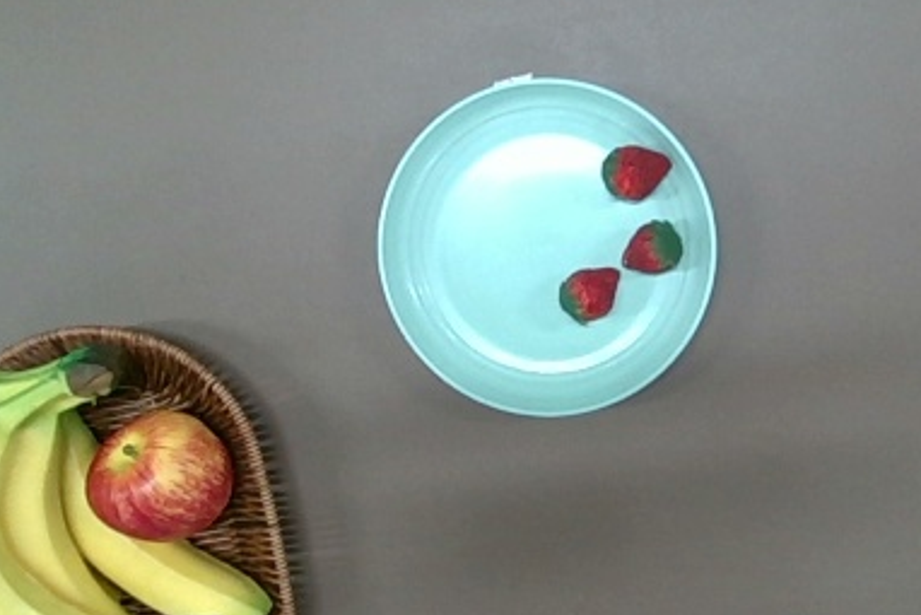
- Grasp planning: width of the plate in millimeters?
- 199 millimetres.
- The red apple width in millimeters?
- 77 millimetres.
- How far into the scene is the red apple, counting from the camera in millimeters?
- 515 millimetres.
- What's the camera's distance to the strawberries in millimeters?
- 545 millimetres.
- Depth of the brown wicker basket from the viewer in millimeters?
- 574 millimetres.
